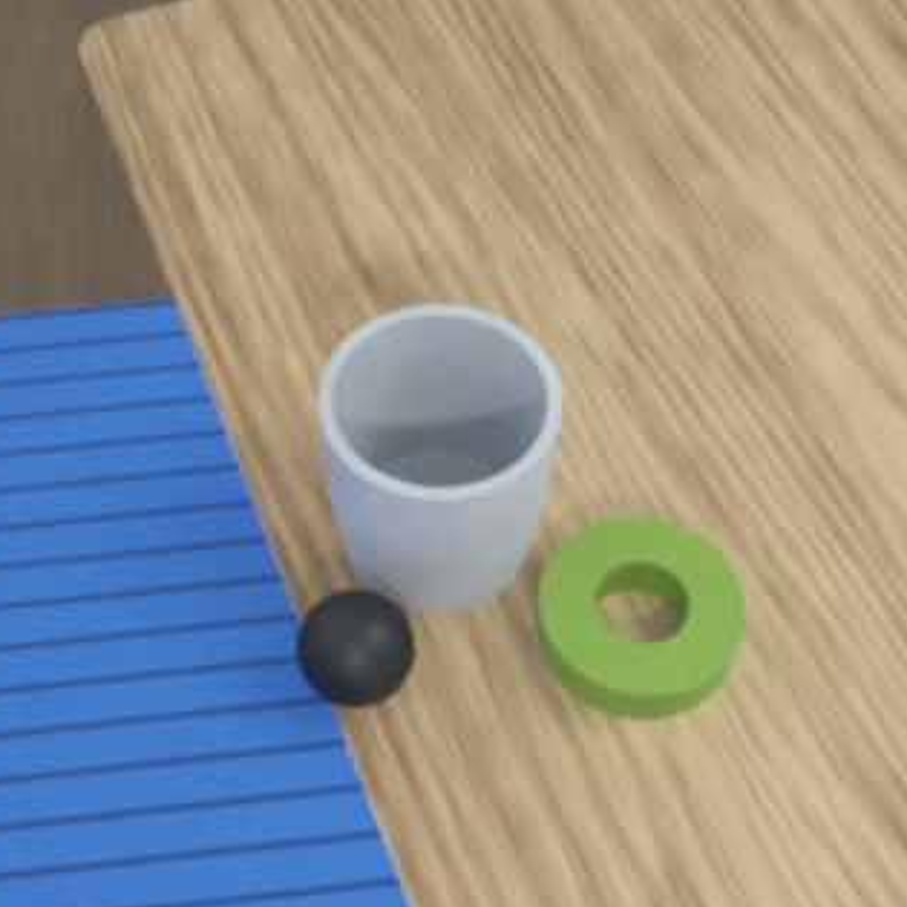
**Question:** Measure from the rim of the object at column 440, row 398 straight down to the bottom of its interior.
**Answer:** 7 cm

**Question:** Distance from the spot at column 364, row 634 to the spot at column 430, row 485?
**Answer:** 9 cm

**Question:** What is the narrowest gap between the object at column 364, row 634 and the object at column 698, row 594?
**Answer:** 4 cm

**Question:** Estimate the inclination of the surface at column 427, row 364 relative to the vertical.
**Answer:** 2°

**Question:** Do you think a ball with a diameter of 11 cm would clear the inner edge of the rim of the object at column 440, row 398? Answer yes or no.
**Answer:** no

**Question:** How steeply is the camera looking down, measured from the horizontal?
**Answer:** 55°

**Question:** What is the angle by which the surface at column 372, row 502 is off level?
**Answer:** 89°

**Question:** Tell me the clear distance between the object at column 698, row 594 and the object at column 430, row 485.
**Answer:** 1 cm

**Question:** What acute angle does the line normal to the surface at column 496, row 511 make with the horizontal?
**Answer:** 1°

